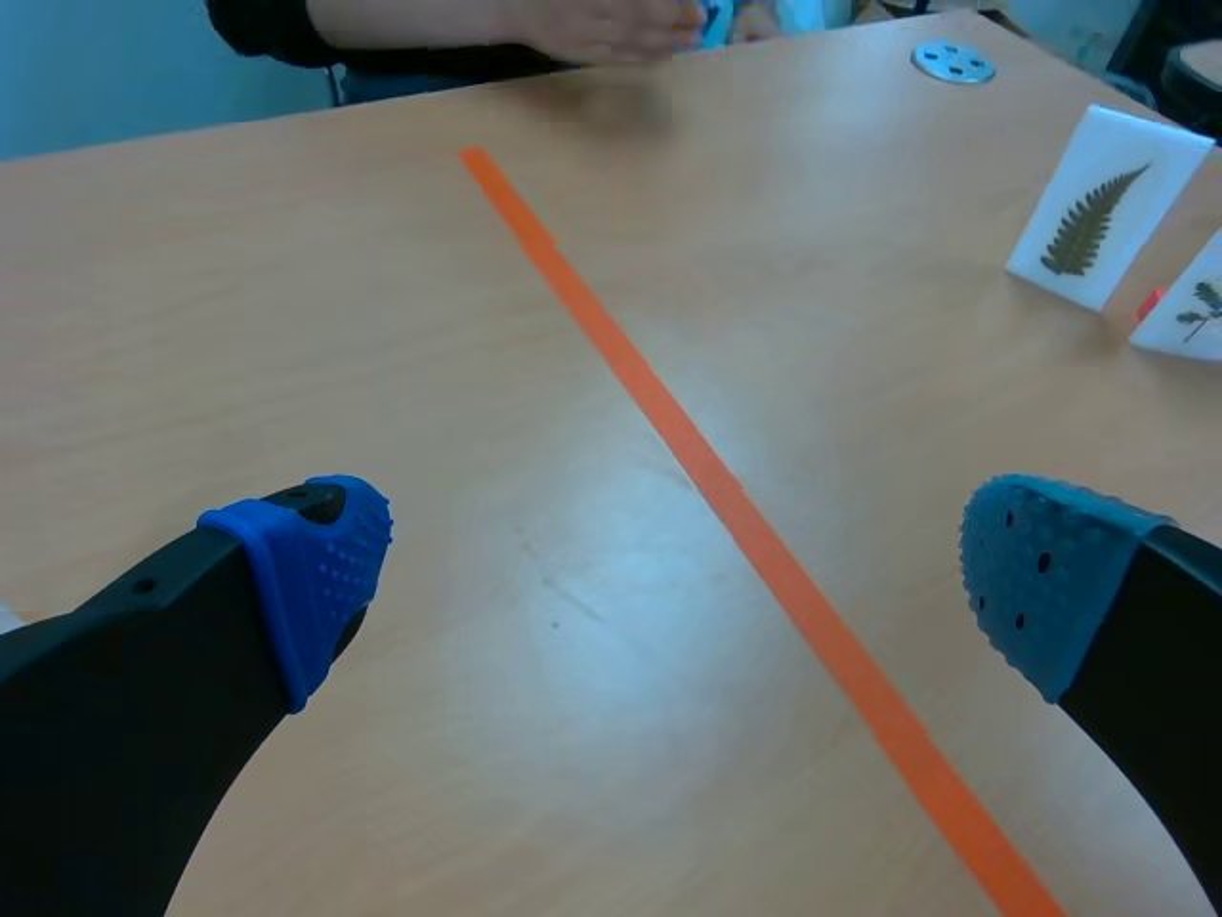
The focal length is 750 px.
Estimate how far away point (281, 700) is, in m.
0.10
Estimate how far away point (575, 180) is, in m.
0.51
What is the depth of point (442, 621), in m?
0.31
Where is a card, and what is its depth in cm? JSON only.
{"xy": [1127, 167], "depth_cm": 41.8}
